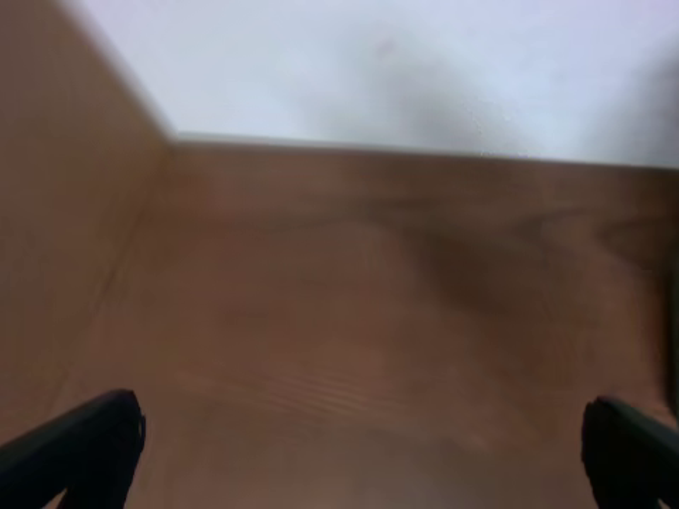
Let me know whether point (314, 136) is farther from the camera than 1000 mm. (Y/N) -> N
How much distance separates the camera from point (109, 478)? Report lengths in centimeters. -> 9 cm
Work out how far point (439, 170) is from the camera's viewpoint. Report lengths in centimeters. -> 60 cm
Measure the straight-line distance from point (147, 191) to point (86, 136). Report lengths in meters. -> 0.13 m
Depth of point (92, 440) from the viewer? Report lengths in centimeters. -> 8 cm
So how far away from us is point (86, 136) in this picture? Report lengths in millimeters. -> 569 mm
